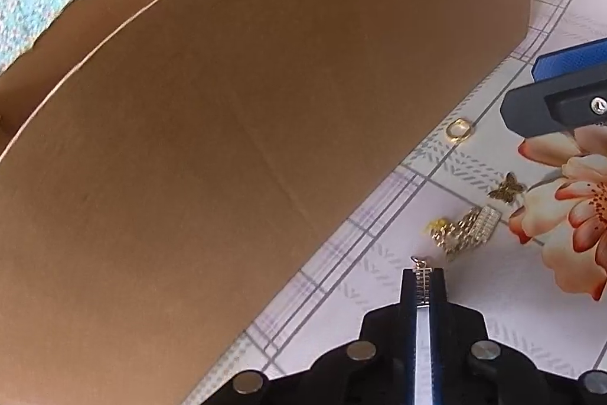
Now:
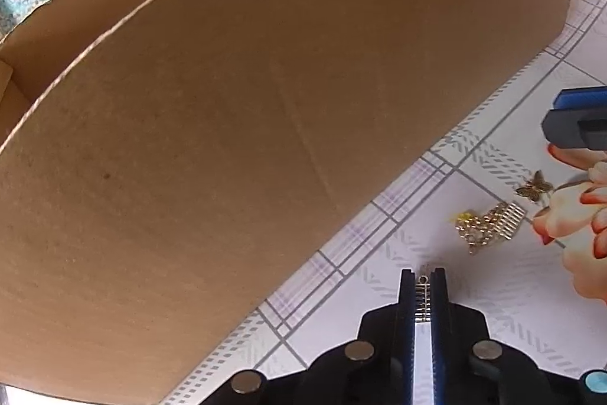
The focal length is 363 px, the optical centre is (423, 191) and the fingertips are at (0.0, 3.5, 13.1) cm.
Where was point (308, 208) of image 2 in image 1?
[283, 229]
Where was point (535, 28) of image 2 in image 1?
[497, 34]
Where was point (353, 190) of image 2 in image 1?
[326, 208]
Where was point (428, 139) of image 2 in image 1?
[398, 153]
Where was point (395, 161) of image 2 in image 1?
[366, 176]
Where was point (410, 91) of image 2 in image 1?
[370, 106]
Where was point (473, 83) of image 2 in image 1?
[437, 93]
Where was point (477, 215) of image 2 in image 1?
[452, 222]
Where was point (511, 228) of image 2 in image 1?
[486, 231]
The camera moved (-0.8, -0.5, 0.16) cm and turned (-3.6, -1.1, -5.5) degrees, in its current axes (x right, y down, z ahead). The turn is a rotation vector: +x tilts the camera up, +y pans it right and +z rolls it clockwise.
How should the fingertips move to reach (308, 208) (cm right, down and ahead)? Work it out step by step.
In image 1: (283, 229)
Lens distortion: too large to triangulate
Depth ≈ 11.4 cm
Right of the camera = (x - centre x) * depth / focal length = (308 - 423) * 11.4 / 363 = -3.6 cm
Down from the camera = (y - centre y) * depth / focal length = (208 - 191) * 11.4 / 363 = 0.5 cm
Offset = (right, down, depth) - fingertips = (-3.6, 0.5, 11.4) - (0.0, 3.5, 13.1) = (-3.6, -3.0, -1.7) cm
Between the fingers? no
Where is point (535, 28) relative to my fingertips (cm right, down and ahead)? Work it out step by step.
In image 1: (497, 34)
Lens distortion: too large to triangulate
Depth ≈ 16.3 cm
Right of the camera ≈ 5.6 cm
Down from the camera ≈ -8.2 cm
Offset = (right, down, depth) - fingertips = (5.6, -8.2, 16.3) - (0.0, 3.5, 13.1) = (5.6, -11.7, 3.2) cm
Between the fingers? no
